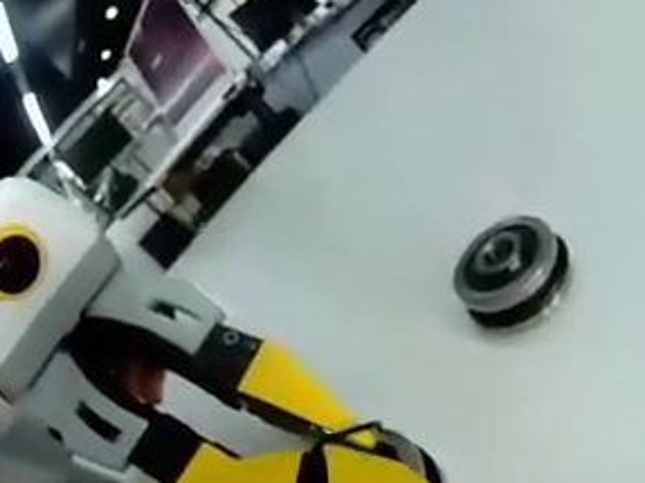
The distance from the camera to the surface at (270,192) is 541 millimeters.
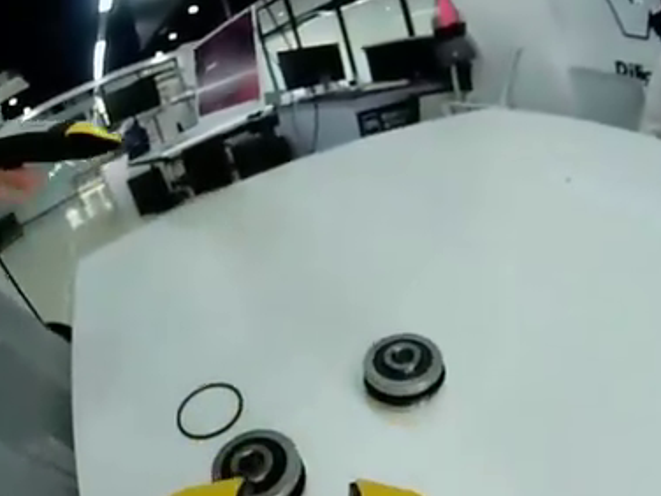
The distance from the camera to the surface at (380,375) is 177 millimeters.
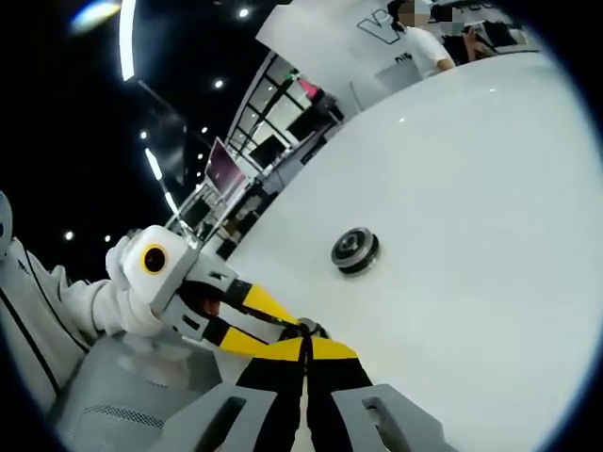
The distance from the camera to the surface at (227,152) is 690 millimeters.
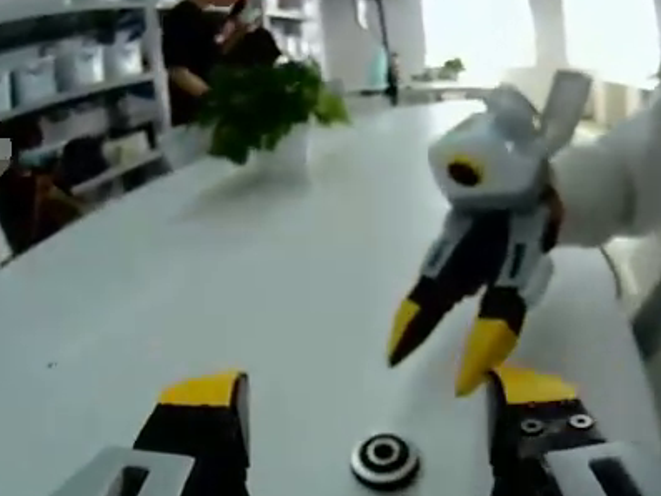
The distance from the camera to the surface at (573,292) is 301 millimeters.
